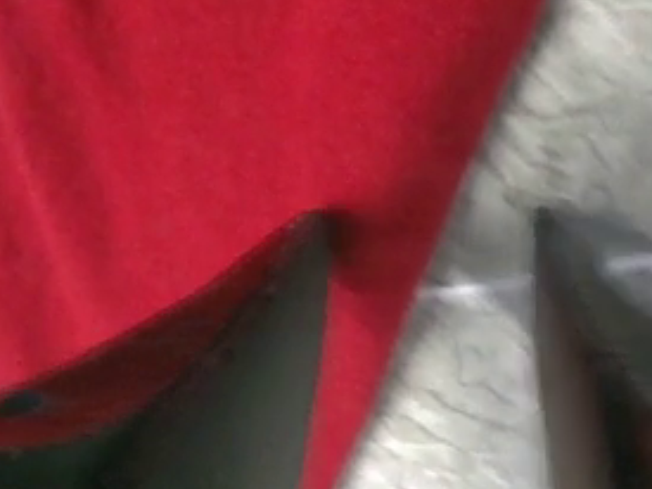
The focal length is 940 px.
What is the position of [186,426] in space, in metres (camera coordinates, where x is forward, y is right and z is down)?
(0.079, -0.011, 0.014)

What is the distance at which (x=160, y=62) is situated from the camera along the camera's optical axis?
16.7 centimetres

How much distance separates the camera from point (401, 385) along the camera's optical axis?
0.186 m

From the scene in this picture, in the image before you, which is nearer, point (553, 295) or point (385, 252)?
point (553, 295)

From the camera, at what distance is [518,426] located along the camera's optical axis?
17.5 cm

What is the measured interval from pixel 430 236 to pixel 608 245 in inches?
1.17

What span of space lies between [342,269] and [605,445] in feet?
0.337

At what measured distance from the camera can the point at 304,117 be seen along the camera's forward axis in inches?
6.06

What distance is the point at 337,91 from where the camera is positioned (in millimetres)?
147

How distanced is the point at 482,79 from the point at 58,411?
81mm

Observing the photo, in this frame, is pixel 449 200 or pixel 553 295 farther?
pixel 449 200

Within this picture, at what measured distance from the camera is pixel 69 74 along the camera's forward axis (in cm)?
17.9

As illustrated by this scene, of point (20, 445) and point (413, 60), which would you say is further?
point (413, 60)

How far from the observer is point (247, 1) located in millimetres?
150

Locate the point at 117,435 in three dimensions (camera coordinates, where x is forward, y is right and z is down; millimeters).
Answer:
(69, -14, 13)

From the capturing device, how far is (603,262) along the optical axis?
146 millimetres

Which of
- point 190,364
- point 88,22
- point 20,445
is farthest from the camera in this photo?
point 88,22

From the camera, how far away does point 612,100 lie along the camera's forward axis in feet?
0.425

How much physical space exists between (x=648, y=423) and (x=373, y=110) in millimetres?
85

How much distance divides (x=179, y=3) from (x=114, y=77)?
0.024 metres

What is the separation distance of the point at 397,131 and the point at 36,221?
9.8cm

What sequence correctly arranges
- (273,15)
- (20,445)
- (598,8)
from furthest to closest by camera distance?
(273,15)
(598,8)
(20,445)

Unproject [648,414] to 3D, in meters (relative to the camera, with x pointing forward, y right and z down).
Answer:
(0.072, 0.025, 0.013)
